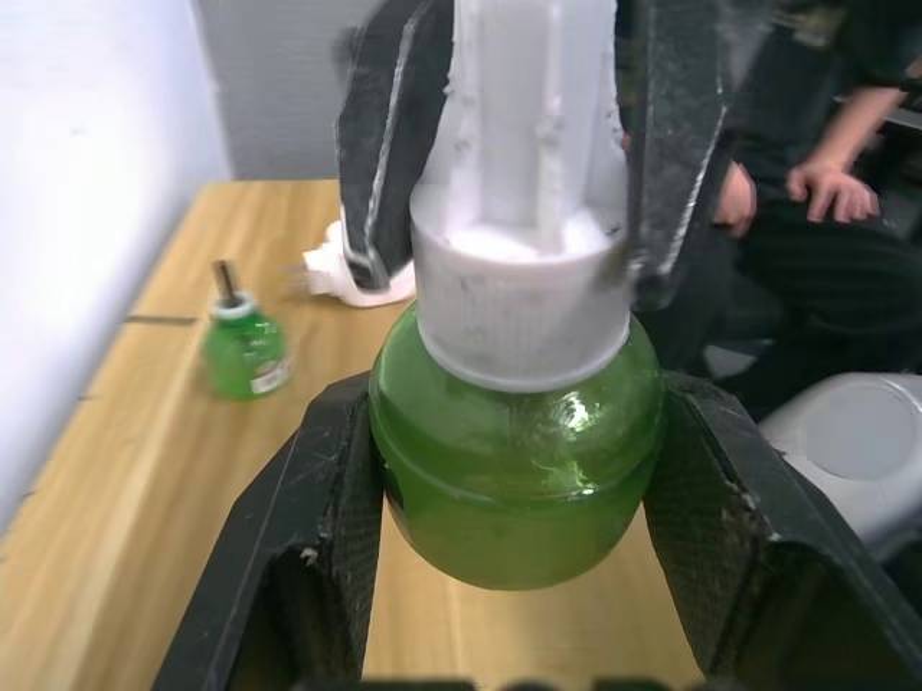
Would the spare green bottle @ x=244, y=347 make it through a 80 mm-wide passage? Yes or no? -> Yes
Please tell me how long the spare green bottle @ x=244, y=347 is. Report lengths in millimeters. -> 80 mm
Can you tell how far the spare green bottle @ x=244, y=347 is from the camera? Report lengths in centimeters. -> 31.1 cm
